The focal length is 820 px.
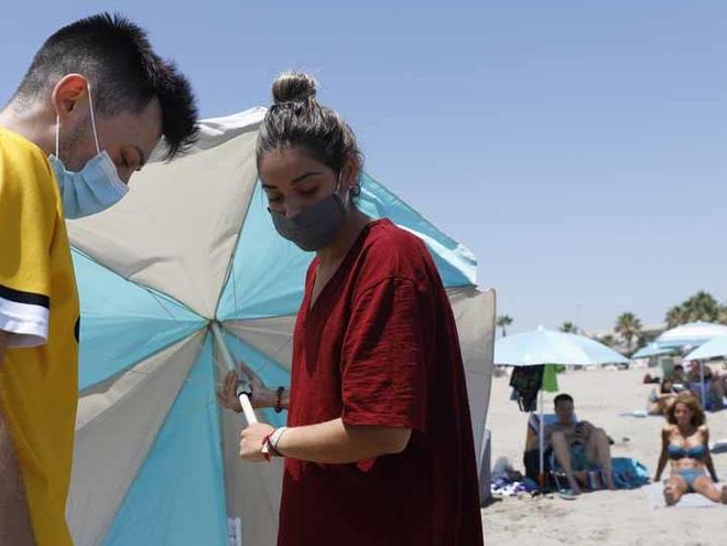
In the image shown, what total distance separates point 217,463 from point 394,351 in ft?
7.69

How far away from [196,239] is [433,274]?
78.2 inches

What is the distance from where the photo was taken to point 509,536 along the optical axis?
766 centimetres

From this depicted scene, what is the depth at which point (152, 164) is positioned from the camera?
348 centimetres

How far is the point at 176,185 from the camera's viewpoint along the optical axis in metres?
3.59

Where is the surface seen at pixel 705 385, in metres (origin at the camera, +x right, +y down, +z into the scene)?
(8.05, 2.65, 19.95)

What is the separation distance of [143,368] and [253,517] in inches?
34.8

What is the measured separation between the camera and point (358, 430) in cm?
172

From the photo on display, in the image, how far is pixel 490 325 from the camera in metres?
3.96

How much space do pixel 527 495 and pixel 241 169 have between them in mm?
7277

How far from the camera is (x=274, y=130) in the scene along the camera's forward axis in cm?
203

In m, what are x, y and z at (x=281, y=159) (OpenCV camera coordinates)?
(-0.20, -0.28, 2.02)

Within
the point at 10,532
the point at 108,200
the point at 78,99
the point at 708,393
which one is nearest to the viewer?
the point at 10,532

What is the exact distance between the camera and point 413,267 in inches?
72.2

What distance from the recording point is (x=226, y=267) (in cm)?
373

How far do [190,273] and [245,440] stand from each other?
1728 millimetres

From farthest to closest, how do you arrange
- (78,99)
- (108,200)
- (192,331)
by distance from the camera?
1. (192,331)
2. (108,200)
3. (78,99)

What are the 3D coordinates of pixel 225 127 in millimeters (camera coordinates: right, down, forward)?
(-584, -615, 3456)

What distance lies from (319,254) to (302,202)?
0.18 meters

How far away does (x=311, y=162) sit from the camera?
2.01 m

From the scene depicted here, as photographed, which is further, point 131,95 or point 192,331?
point 192,331

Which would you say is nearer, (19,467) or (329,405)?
(19,467)

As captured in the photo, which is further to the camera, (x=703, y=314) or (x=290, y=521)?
(x=703, y=314)
